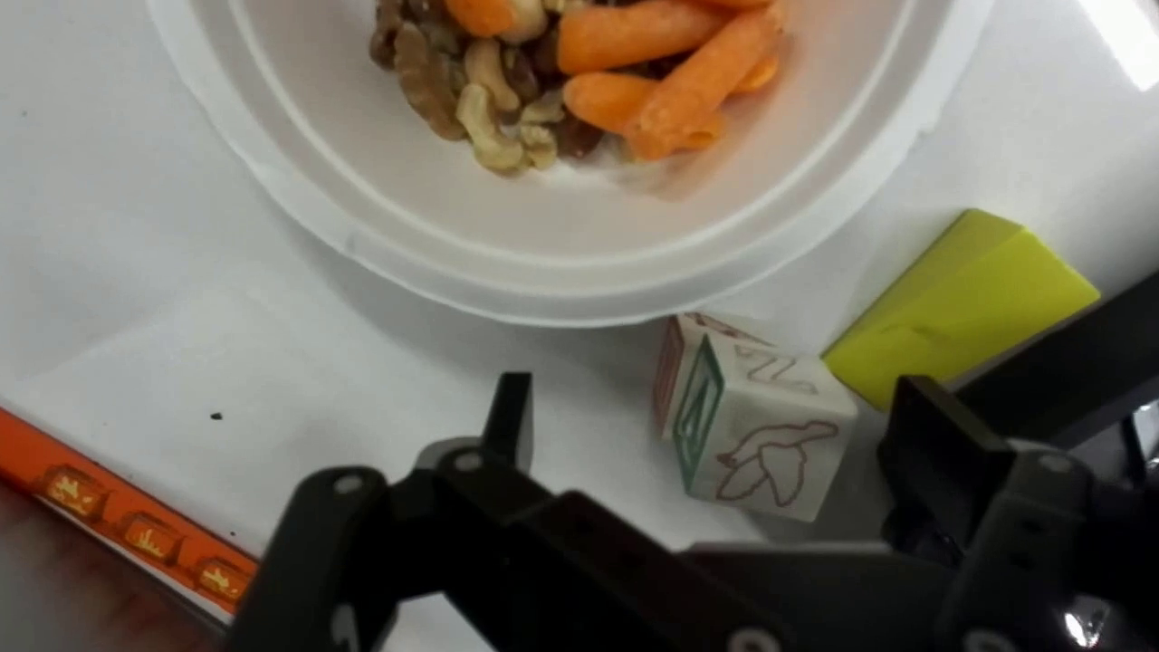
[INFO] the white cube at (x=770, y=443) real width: 5 cm
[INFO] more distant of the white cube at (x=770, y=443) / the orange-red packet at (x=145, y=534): the orange-red packet
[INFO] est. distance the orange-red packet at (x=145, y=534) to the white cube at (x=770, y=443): 20 cm
